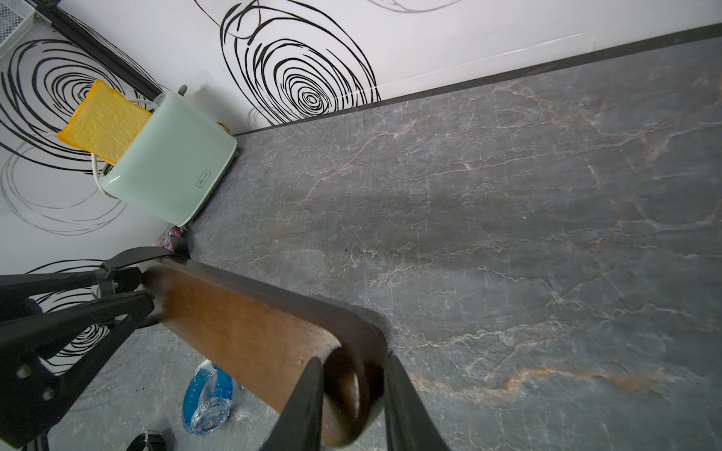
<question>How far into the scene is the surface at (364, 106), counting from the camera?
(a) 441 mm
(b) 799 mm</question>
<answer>a</answer>
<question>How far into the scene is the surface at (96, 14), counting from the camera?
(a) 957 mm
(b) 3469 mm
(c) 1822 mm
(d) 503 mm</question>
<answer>d</answer>
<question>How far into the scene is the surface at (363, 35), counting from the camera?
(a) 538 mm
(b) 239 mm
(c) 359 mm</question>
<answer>c</answer>
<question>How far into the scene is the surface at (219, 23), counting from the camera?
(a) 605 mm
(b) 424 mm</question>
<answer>b</answer>
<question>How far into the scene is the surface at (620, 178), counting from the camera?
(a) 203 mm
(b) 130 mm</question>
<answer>a</answer>
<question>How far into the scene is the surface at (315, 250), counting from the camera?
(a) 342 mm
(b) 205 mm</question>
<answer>a</answer>
